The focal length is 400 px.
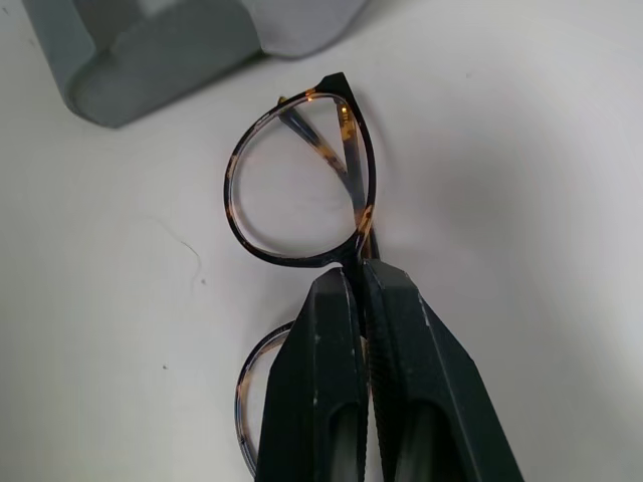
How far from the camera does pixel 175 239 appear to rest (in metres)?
0.123

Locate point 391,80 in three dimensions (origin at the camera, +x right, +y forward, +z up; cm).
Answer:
(2.5, 13.3, 5.4)

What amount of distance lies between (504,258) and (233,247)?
3.23 inches

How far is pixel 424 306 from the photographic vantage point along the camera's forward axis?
2.92 inches

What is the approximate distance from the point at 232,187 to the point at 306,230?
28 millimetres

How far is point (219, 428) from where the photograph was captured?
0.110m

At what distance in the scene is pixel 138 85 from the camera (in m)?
0.120

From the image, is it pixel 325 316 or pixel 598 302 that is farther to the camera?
pixel 598 302

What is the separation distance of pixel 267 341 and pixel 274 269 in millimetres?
21

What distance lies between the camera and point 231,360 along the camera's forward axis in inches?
4.53

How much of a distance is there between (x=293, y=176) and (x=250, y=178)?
14 mm

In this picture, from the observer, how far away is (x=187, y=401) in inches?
4.41

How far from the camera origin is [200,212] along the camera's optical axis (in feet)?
0.409

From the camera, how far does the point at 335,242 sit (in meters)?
0.121

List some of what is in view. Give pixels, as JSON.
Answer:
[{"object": "glasses", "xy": [300, 191]}]

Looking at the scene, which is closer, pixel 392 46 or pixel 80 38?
pixel 80 38

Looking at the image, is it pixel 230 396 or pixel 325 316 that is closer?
pixel 325 316

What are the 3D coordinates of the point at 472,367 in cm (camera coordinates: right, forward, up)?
(2.6, 6.6, -2.1)
